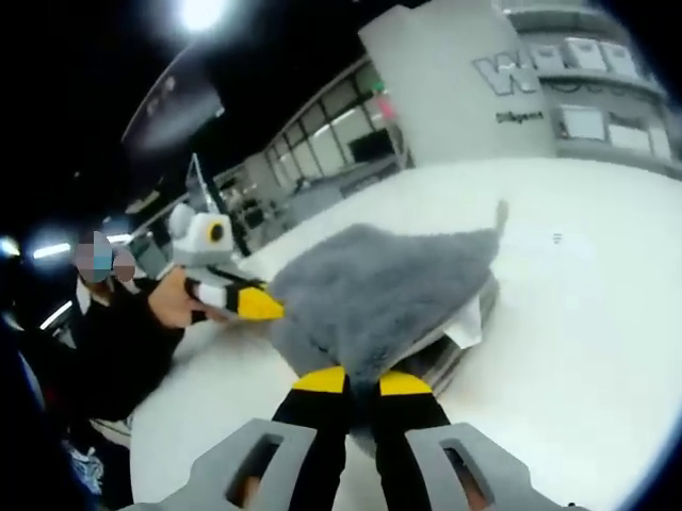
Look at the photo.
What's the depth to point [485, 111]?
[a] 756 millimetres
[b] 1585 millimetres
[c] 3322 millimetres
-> b
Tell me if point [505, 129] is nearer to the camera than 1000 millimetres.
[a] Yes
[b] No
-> b
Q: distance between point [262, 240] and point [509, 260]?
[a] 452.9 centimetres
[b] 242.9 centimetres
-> a
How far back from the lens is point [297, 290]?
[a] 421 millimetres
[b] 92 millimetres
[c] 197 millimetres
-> c
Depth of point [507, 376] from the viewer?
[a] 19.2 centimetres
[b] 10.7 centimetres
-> b
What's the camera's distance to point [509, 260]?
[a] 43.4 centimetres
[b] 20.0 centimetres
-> b
